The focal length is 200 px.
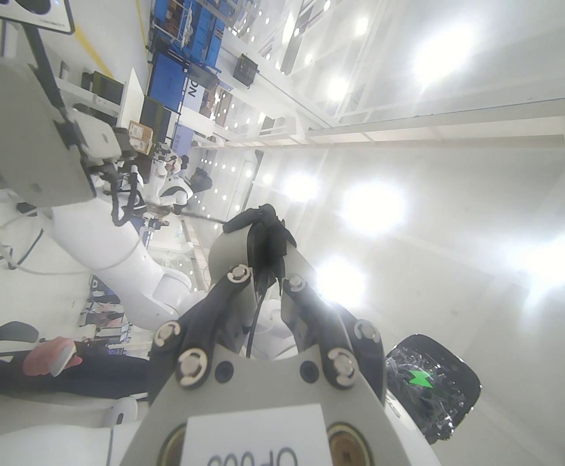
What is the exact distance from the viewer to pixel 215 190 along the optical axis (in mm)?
7240

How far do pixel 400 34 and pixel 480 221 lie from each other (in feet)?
14.575

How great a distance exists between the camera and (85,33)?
76.38 inches

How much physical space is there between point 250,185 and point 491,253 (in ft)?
19.916

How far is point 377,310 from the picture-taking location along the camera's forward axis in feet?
16.158

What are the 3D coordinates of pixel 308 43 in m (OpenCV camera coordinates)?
(1.035, -5.324, 5.570)

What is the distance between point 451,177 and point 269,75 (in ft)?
15.947

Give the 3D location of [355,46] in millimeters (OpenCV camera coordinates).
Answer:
(2143, -4717, 5005)

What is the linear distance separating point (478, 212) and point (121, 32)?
261.38 inches

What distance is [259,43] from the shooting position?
5.252 m

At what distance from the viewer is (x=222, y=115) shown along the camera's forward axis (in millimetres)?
6204

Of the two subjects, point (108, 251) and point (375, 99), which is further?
point (375, 99)

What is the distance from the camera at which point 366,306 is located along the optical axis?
16.667 ft

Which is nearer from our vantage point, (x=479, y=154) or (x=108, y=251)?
(x=108, y=251)

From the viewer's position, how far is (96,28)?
6.932 ft

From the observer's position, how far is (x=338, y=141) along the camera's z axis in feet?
18.240

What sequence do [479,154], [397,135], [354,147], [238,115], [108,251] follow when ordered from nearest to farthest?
[108,251] → [479,154] → [397,135] → [354,147] → [238,115]
